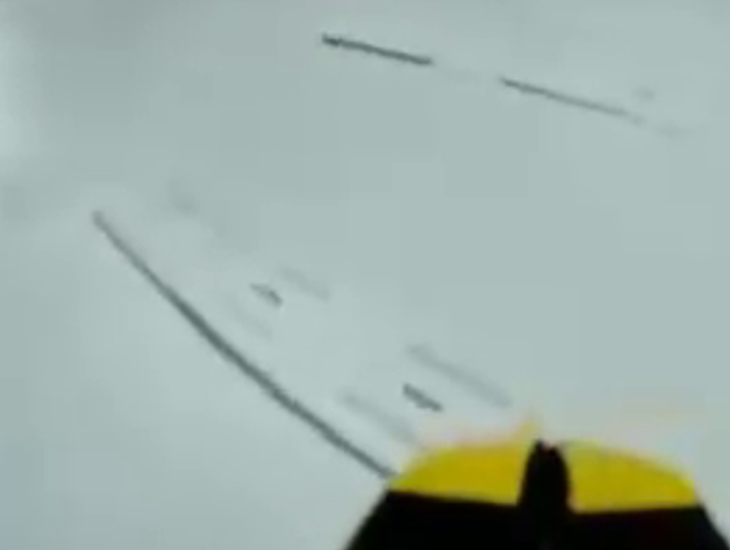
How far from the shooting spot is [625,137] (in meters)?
0.26

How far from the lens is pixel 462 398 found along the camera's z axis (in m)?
0.14

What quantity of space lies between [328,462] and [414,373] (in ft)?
0.11

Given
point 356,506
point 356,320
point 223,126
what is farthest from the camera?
point 223,126

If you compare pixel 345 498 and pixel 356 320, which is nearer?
pixel 345 498

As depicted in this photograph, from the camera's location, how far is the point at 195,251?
8.03 inches

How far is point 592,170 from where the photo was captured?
23.0 centimetres

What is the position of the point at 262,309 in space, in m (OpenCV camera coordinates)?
(-0.032, 0.011, 0.177)

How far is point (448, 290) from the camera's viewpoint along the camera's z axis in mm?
178

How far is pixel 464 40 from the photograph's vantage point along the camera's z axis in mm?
398

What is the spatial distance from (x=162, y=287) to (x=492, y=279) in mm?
109

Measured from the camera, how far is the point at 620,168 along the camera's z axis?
23.0cm

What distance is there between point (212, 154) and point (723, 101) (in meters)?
0.29

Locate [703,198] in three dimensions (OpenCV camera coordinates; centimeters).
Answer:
(13.6, -2.8, 20.5)

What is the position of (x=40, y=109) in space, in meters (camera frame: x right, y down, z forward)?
(-0.228, -0.094, 0.342)

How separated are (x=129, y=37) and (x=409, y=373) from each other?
46.5 cm

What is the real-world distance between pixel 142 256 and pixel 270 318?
63 millimetres

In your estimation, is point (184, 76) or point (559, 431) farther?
point (184, 76)

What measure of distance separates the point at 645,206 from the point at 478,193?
6.6cm

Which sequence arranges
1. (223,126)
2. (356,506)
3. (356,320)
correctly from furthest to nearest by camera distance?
1. (223,126)
2. (356,320)
3. (356,506)

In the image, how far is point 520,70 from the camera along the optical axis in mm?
338

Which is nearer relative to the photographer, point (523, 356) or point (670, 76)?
point (523, 356)

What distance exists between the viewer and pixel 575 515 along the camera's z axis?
8.5 centimetres
